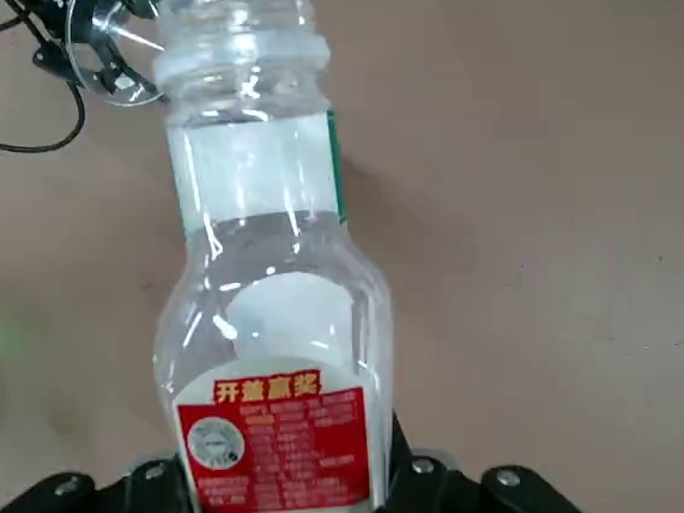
1. More than 0.09 meters wide: is that true of the red-and-white label?
No.
2. Distance of the red-and-white label located at column 278, row 445 relative to the bottle located at column 273, row 346 (meters)? Digits only.
0.022
3. What's the camera's distance to the bottle (meters)? Digits only.
0.100
